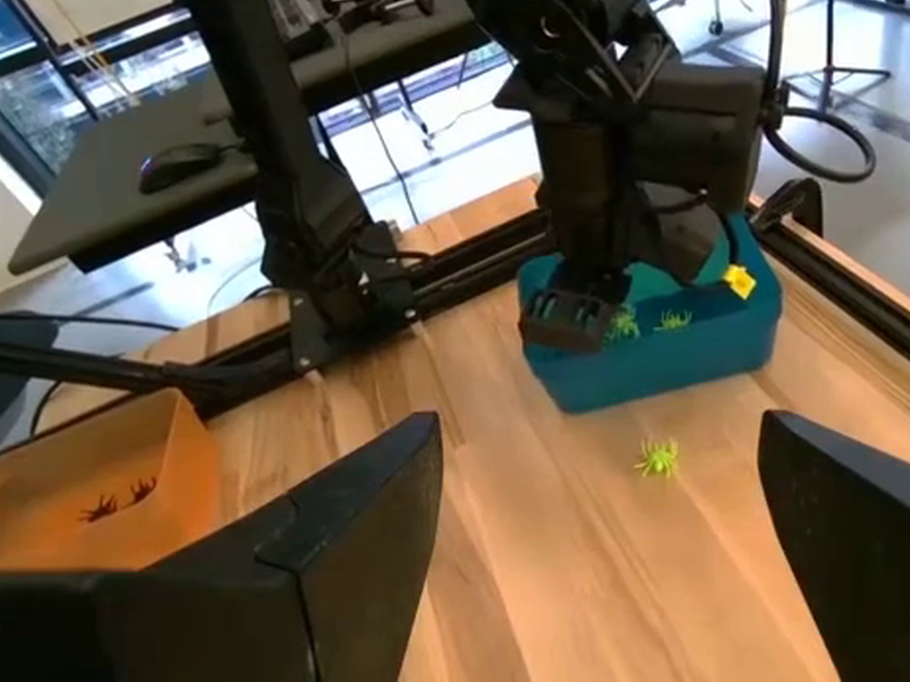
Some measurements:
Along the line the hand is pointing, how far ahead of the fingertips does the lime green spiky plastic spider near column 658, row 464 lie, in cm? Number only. 27.9
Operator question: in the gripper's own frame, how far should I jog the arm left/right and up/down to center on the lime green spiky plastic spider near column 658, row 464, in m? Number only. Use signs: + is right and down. 0.062, 0.184
